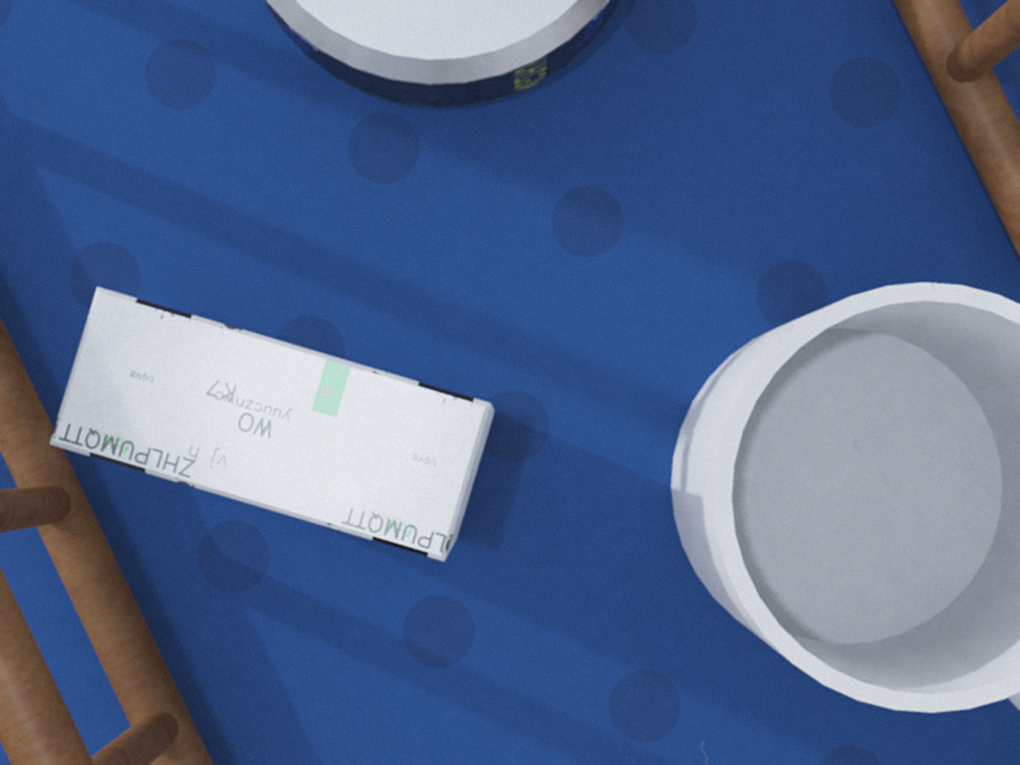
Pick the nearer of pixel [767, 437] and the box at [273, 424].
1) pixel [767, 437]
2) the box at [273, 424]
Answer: 2
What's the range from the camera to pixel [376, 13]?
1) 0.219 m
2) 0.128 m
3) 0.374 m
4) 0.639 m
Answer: 3
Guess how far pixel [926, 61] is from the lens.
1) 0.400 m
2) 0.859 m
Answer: 1
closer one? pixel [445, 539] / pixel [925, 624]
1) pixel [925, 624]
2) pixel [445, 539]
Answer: 2
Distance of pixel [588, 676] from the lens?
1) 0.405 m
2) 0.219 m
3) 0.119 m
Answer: 1
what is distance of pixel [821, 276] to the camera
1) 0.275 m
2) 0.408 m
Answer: 2
